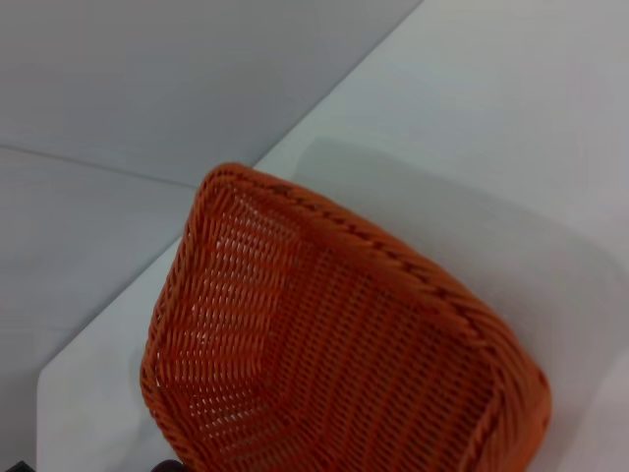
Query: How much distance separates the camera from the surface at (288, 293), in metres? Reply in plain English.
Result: 0.511 m or so.
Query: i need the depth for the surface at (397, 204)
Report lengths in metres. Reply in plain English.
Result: 0.445 m.
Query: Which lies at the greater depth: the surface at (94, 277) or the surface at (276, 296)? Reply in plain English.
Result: That would be the surface at (94, 277).
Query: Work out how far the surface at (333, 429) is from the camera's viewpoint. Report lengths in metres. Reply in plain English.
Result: 0.448 m, roughly.
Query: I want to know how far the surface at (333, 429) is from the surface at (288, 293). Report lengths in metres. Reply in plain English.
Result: That's roughly 0.121 m.
